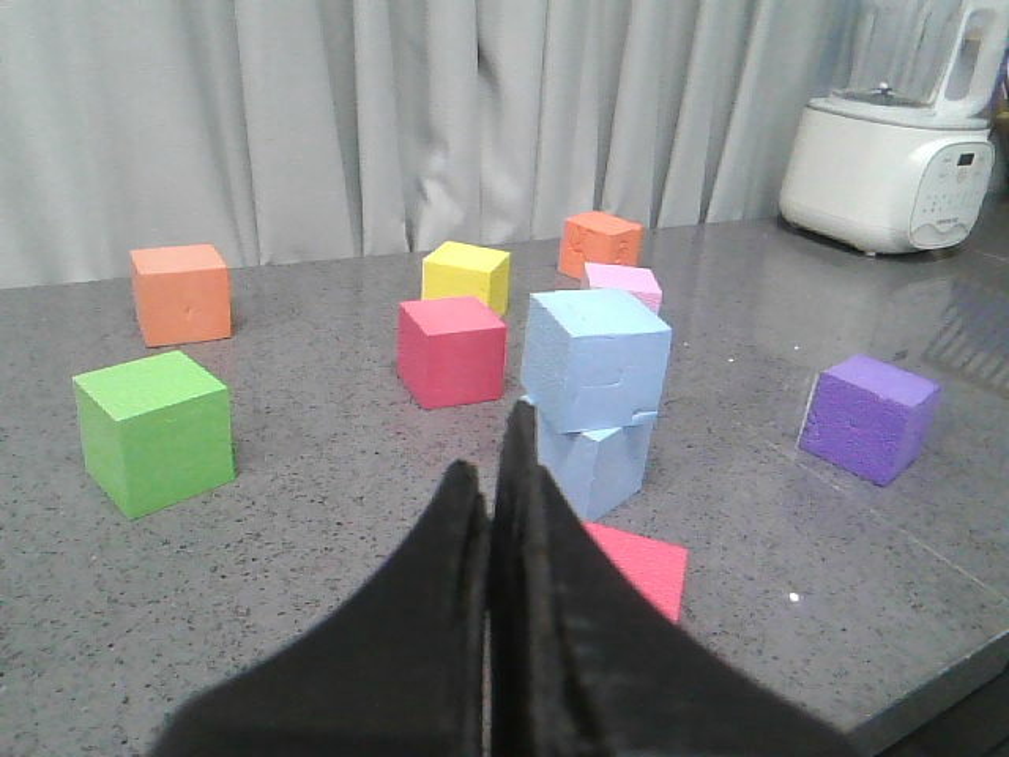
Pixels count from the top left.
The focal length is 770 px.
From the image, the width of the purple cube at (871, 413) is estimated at 7.9 centimeters.
